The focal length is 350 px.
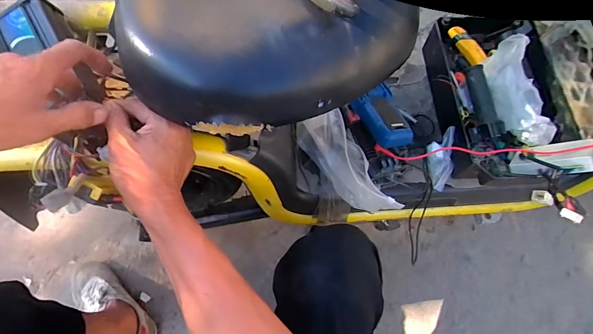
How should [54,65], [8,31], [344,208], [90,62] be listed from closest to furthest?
[54,65] → [90,62] → [8,31] → [344,208]

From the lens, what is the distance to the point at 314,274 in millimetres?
436

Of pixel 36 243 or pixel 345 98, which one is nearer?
pixel 345 98

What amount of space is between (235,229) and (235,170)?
528mm

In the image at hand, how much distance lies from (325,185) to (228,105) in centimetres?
32.7

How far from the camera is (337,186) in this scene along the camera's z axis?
1.999 feet

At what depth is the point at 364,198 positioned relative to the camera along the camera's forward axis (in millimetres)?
552

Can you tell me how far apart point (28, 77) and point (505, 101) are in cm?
65.3

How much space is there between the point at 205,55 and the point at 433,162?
455 mm

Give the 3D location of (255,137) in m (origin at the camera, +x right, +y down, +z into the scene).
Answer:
(-0.056, -0.040, 0.479)

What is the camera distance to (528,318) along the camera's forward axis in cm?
86.1

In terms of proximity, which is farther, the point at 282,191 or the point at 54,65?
the point at 282,191

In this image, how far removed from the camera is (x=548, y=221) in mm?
871

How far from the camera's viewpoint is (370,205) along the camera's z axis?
0.559 metres

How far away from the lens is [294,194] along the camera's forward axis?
601 millimetres

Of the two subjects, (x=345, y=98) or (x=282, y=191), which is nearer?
(x=345, y=98)

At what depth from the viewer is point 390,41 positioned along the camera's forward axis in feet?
1.216

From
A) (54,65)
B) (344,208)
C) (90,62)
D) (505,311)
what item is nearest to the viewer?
(54,65)

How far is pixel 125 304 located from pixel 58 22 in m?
0.610

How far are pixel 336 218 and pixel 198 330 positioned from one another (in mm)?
401

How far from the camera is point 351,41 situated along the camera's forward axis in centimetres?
34.3

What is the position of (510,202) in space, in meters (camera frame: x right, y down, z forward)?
(0.424, 0.071, 0.688)

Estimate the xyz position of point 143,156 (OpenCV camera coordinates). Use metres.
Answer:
(-0.148, -0.010, 0.342)
